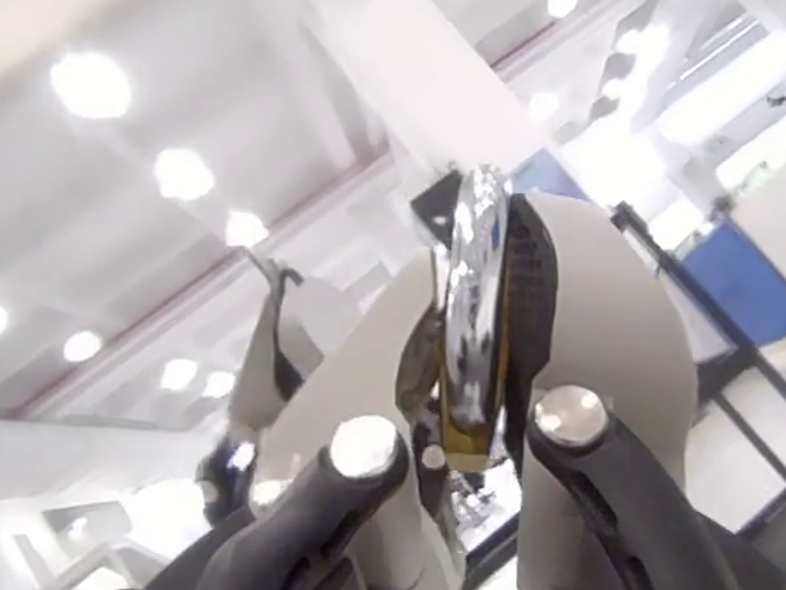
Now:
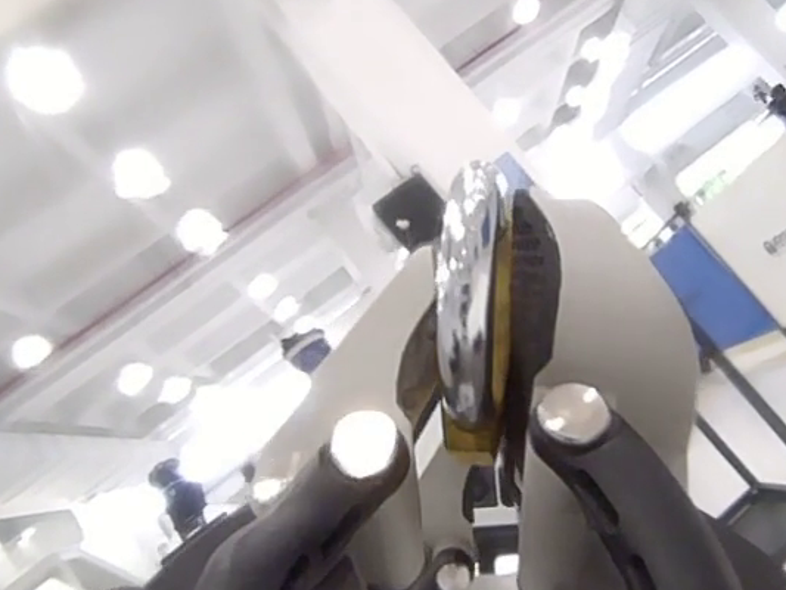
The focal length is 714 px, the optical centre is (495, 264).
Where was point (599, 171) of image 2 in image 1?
[636, 165]
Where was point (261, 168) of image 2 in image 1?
[301, 167]
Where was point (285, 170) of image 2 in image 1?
[324, 168]
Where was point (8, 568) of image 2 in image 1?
[60, 557]
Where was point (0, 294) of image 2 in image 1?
[52, 292]
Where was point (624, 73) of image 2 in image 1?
[662, 64]
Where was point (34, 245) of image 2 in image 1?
[84, 242]
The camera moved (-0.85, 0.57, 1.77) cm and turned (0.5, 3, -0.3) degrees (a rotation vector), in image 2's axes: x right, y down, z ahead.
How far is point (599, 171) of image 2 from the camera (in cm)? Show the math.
Match in image 1: (636, 165)
Lens distortion: small
With the camera's turn undone = (636, 165) rotated by (-0.5, -3, 0.3) degrees = (598, 173)
Shift in y = 173 − 171 = 2 px, too small to triangulate
Depth by eye ≈ 568.9 cm
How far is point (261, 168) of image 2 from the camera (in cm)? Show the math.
Match in image 1: (301, 167)
Lens distortion: small
With the camera's turn undone = (301, 167) rotated by (-0.5, -3, 0.3) degrees = (261, 171)
Shift in y = 171 − 168 = 3 px, too small to triangulate
Depth by eye ≈ 436.1 cm
